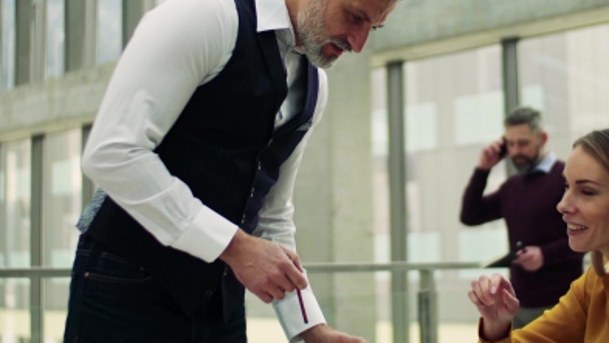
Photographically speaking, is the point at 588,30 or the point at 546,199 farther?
the point at 588,30

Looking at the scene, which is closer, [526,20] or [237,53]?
[237,53]

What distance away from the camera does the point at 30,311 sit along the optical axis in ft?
15.3

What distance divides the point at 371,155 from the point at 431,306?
119 inches

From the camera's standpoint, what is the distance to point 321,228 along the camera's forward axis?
8.02m

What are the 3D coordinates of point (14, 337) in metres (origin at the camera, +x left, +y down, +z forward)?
(1.13, 0.65, 4.30)

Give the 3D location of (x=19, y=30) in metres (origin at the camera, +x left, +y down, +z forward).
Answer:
(3.18, -1.58, 12.26)

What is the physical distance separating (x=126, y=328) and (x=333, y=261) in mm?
6290

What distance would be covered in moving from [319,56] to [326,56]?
1 centimetres

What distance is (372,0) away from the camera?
1.70m

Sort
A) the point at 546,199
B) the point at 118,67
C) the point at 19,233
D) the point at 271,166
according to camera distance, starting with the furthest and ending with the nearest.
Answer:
the point at 19,233 > the point at 546,199 > the point at 271,166 > the point at 118,67

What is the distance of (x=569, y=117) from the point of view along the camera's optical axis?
695 centimetres

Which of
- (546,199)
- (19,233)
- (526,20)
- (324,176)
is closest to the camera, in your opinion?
(546,199)

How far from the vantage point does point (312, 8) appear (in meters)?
1.73

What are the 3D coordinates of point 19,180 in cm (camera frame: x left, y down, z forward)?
(323, 10, 1246)

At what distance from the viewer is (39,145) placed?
12153mm

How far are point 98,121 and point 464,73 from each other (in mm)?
6323

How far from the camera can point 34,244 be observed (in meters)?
12.1

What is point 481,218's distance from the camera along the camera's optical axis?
17.7 feet

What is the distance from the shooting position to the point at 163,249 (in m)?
1.66

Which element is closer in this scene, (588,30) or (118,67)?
(118,67)

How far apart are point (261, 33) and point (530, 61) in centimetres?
571

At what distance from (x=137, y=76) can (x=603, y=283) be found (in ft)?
3.11
